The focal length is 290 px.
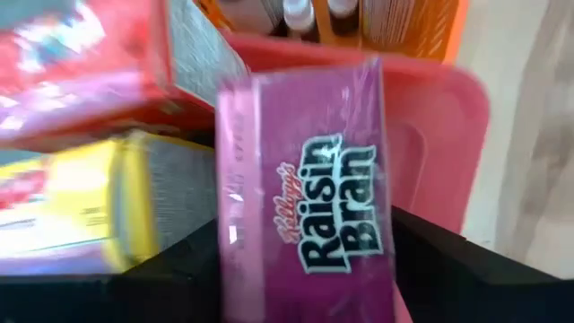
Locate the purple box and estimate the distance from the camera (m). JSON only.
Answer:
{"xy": [308, 179], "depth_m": 0.066}

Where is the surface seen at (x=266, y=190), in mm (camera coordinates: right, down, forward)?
(-5, 6, 67)

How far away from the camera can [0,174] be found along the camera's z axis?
8.9 cm

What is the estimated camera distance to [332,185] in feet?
0.214

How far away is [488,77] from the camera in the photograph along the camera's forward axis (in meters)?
0.174

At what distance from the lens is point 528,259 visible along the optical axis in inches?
6.32

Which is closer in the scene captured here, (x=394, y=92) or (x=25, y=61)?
(x=25, y=61)

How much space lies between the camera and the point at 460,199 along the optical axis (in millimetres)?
114

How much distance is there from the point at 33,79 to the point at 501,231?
225 mm

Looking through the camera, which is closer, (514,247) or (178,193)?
(178,193)

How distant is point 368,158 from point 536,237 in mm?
159

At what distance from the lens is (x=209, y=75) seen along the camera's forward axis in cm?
10.5

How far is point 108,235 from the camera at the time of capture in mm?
77

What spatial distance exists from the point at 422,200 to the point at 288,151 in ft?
0.426

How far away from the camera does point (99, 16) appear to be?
88mm

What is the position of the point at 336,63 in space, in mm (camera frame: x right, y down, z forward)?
(23, -48, 139)

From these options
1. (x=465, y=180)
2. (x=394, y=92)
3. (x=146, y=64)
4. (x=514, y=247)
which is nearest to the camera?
(x=146, y=64)
